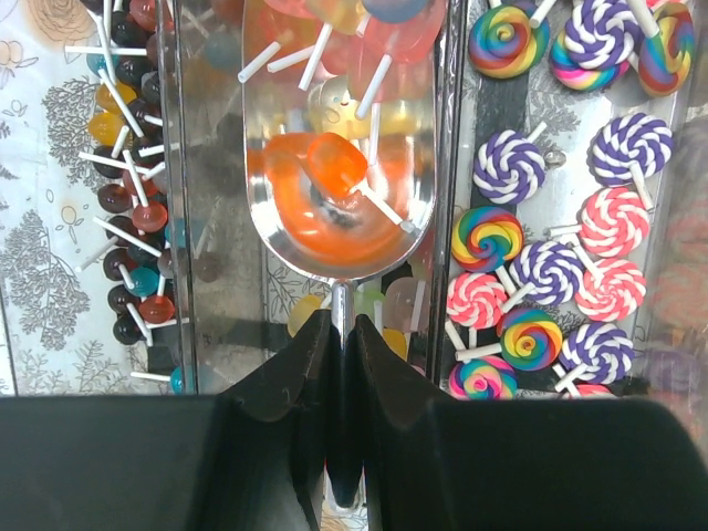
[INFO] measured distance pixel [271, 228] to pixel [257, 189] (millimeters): 13
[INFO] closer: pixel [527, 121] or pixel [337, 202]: pixel [337, 202]
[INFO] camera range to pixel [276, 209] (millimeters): 132
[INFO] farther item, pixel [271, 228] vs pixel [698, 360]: pixel [698, 360]
